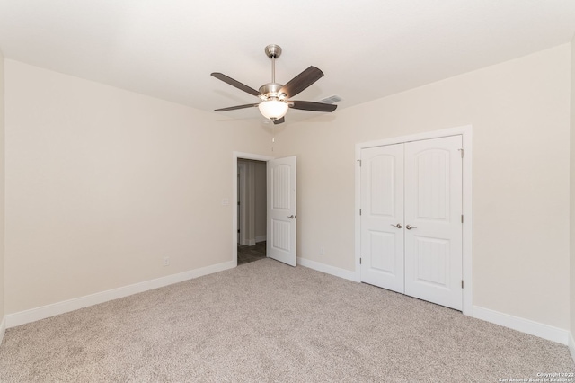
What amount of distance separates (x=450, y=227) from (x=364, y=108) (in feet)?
6.36

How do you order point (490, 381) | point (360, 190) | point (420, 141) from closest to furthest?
point (490, 381) → point (420, 141) → point (360, 190)

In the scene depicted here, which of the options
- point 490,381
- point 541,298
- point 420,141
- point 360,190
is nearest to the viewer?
point 490,381

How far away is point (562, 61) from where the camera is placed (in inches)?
84.5

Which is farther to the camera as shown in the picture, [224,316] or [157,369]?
[224,316]

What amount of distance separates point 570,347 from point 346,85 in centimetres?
322

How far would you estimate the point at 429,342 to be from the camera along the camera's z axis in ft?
6.99

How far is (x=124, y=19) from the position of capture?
1.82 metres

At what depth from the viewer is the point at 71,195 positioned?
2.70 metres

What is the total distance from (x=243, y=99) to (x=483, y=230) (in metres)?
3.26

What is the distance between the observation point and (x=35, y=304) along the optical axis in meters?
2.49

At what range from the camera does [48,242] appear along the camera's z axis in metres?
2.57

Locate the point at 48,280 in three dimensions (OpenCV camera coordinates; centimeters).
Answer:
(-255, 96, 257)

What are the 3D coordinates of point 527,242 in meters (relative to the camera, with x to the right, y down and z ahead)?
(2.30, 0.49, 2.30)

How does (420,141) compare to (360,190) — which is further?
(360,190)

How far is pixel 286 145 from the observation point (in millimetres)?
4629

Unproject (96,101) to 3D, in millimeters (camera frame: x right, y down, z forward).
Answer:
(-2281, -1079, 2869)

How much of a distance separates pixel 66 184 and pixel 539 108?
4.88m

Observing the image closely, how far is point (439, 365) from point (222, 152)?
3.77 m

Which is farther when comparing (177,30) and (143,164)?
(143,164)

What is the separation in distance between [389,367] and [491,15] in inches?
108

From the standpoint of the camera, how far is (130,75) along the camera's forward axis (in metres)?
2.71

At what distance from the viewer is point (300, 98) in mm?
3232
